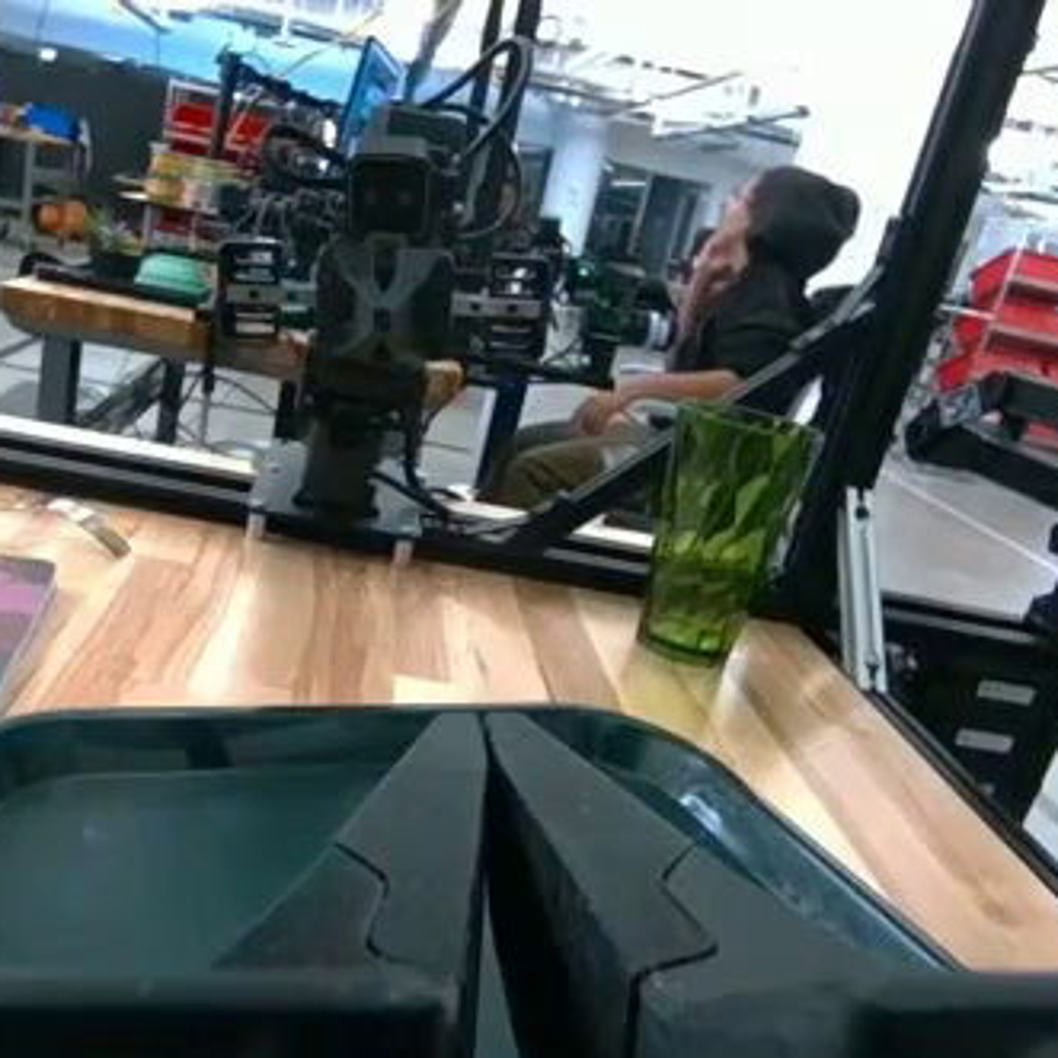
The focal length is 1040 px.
**Question:** With col = 1 - int(2 * x / width), which index would the translucent green cup get, column 0 or column 1? Answer in JSON.
**Answer:** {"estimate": "column 0"}

**Question:** Which way, left or right, is the wrong direction to pan the camera to centre the translucent green cup? Answer in JSON.
**Answer:** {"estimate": "left"}

